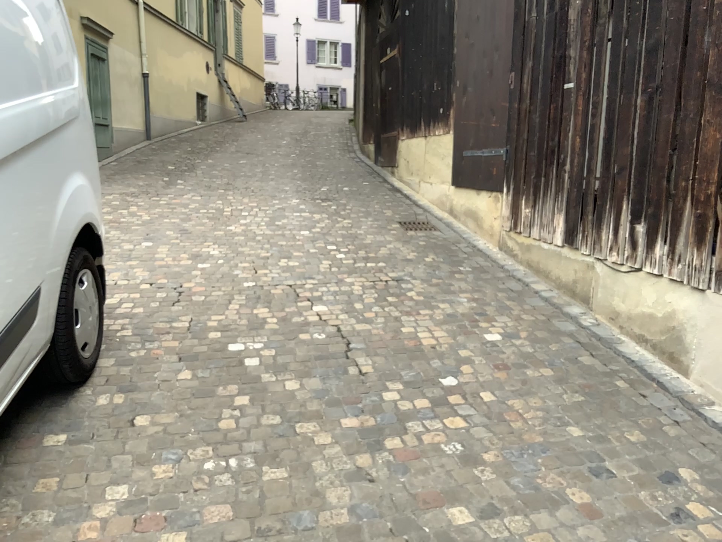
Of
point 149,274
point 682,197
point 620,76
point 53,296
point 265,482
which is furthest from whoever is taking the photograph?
point 149,274

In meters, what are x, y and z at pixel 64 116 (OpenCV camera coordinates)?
(-1.27, -0.68, 2.65)

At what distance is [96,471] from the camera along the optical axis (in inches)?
92.2

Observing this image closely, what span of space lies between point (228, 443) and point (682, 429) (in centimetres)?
206

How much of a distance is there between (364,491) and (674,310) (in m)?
2.05

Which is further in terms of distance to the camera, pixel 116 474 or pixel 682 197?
pixel 682 197

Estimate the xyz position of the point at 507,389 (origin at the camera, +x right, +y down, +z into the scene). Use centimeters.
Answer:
(78, 61, 310)

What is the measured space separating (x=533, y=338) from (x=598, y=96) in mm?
1654

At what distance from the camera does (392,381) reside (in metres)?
3.17

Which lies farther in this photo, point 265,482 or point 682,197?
point 682,197

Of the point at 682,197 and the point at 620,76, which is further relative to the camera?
the point at 620,76

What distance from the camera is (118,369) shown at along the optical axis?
3168 mm

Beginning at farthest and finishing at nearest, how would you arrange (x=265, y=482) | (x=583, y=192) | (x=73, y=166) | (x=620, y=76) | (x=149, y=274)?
(x=149, y=274)
(x=583, y=192)
(x=620, y=76)
(x=73, y=166)
(x=265, y=482)

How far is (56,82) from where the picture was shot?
270cm

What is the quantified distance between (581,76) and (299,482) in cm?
335

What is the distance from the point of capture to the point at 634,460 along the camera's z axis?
2525 mm

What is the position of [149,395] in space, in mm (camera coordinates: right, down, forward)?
(-998, 601, 2930)

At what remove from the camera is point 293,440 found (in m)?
2.62

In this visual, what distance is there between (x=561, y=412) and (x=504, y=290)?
1839mm

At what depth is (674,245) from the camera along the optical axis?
3.23m

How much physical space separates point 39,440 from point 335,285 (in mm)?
2487

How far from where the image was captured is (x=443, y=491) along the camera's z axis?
7.53 ft

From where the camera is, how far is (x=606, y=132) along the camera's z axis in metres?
3.85
